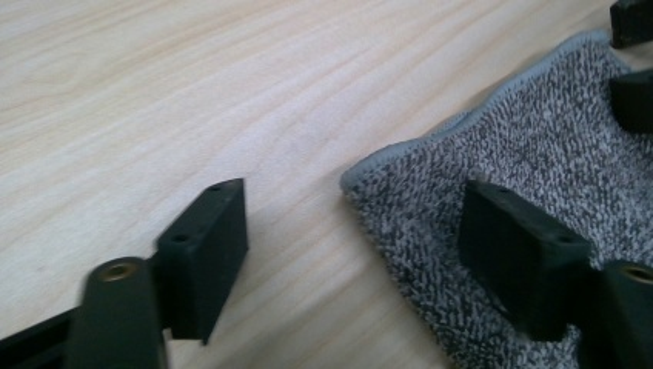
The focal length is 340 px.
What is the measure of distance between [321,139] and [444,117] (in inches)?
1.99

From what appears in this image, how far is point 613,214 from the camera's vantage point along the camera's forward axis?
114 mm

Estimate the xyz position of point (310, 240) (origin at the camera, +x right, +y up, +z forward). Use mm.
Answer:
(-5, -18, 109)

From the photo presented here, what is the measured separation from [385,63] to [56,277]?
5.35 inches

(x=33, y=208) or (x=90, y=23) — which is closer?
(x=33, y=208)

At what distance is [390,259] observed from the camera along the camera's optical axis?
0.103m

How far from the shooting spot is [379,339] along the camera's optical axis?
0.332 ft

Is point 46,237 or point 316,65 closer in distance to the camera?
point 46,237

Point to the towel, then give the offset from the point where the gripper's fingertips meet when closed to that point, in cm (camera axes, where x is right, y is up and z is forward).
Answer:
(541, 154), offset (6.5, 1.8, 0.1)

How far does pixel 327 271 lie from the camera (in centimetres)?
10.7

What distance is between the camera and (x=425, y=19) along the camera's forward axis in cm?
15.0

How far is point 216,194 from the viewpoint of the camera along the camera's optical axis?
8.3 centimetres

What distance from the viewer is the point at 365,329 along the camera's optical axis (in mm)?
102

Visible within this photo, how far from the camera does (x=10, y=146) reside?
0.109m

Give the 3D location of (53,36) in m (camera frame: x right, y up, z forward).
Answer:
(-0.104, 0.056, 0.126)

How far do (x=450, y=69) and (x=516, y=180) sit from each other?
0.203 ft

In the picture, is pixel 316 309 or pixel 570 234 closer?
pixel 570 234

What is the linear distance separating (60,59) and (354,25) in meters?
0.115
